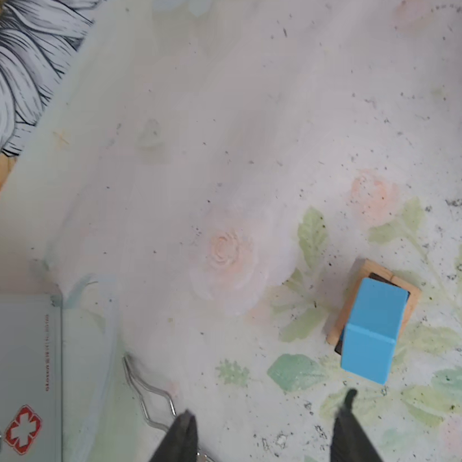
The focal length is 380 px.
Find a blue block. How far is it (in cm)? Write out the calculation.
Location: (371, 332)
Edge pixels: (346, 323), (397, 336)
Apparent span = sqrt((397 - 346)^2 + (336 - 323)^2) = 53 px
Actual span: about 2.8 cm
Distance = focal length * actual span / apparent span = 380 * 2.8 / 53 = 20.1 cm
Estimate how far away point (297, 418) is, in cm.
33.3
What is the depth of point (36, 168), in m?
0.488
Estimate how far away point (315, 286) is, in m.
0.346
